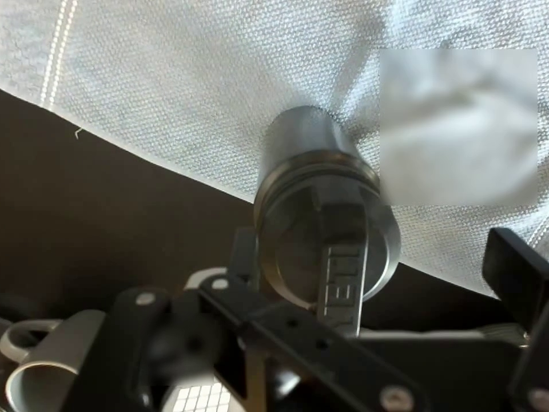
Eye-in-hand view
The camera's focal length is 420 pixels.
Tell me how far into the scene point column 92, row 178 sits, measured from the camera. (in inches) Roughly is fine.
Estimated at 18 inches.
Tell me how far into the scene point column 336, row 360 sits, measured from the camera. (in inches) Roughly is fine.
Estimated at 3 inches.
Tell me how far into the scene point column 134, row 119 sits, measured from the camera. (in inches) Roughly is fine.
Estimated at 17 inches.
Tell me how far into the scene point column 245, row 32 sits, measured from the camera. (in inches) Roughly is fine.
Estimated at 16 inches.
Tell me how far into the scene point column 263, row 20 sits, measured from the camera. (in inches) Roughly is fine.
Estimated at 16 inches.
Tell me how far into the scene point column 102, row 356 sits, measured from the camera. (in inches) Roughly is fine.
Estimated at 4 inches.
